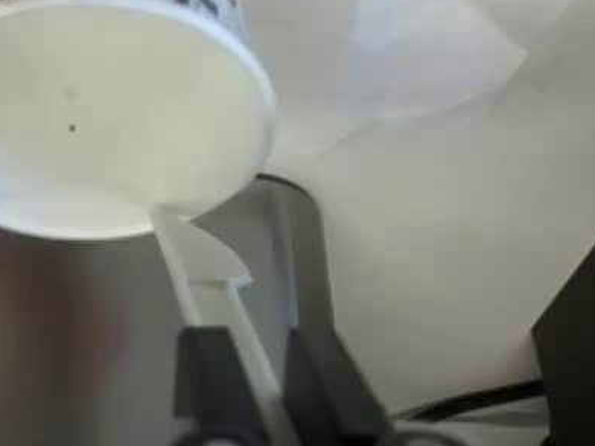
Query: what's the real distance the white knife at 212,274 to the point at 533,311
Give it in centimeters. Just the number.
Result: 42.7
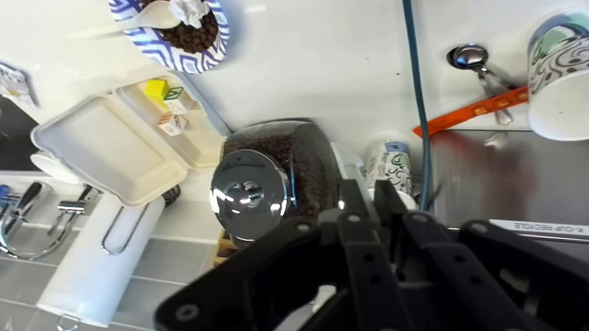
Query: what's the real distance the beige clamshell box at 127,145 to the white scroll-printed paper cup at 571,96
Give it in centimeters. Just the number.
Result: 69.1
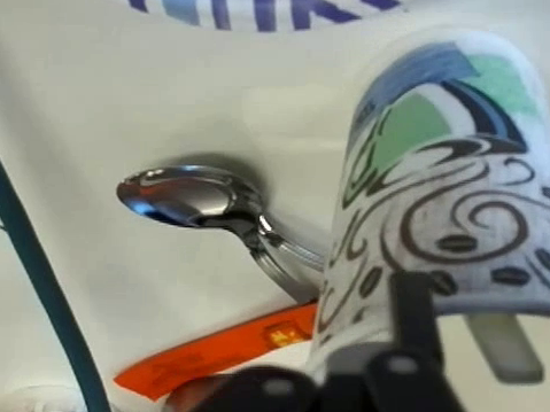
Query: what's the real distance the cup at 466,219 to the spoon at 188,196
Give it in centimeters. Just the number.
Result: 13.3
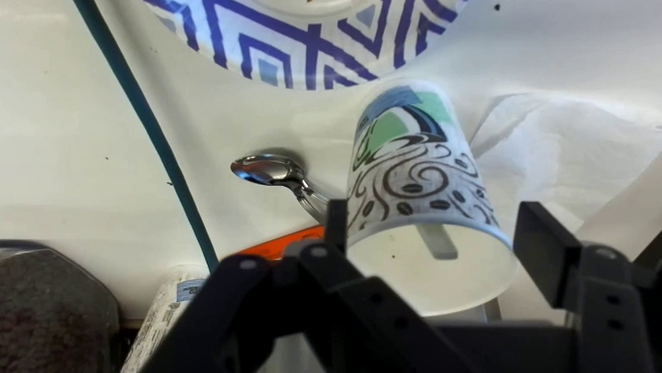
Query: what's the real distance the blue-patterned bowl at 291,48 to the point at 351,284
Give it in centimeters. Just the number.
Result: 15.0
